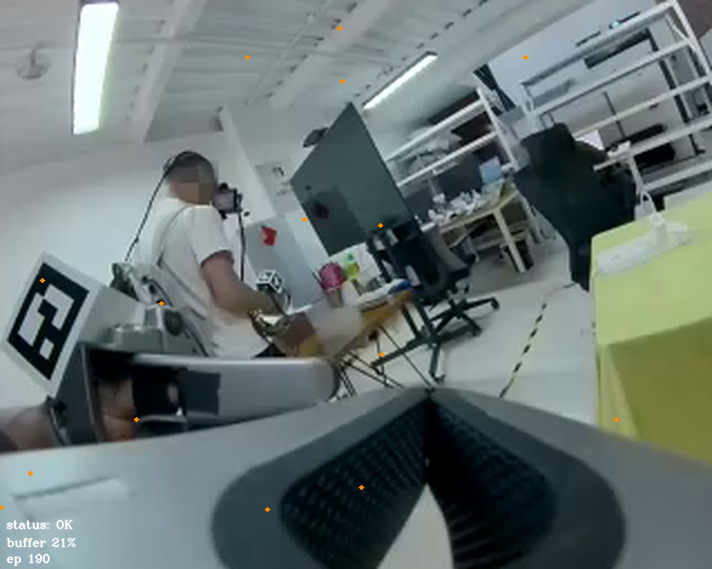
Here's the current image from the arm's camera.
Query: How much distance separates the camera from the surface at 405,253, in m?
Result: 2.4 meters
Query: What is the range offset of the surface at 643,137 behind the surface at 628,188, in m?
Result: 1.2 meters
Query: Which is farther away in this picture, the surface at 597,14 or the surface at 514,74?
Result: the surface at 514,74
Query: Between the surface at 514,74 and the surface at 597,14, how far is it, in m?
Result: 1.9 meters
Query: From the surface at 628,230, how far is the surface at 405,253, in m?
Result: 1.7 meters
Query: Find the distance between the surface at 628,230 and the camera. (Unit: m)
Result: 0.8 meters
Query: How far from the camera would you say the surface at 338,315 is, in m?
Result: 1.7 meters
